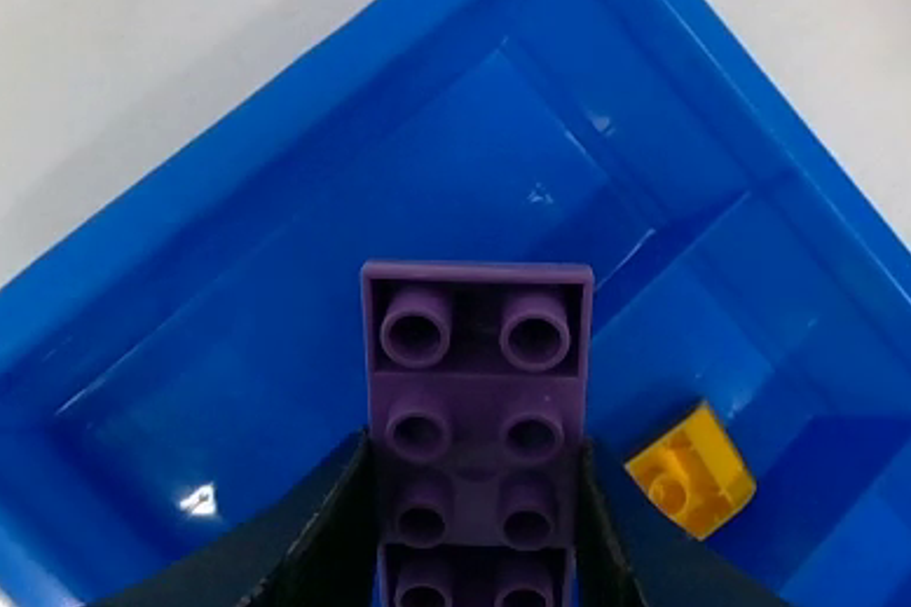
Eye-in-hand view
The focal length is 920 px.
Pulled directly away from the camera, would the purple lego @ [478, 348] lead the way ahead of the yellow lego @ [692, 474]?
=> No
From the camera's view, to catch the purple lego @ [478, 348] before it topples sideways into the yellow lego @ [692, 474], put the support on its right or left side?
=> Right
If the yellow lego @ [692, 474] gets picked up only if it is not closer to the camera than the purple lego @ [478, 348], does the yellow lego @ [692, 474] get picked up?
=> Yes
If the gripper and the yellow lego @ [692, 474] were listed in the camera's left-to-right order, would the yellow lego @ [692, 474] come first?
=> No
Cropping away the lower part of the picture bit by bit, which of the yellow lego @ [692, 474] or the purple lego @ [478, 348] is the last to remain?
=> The purple lego
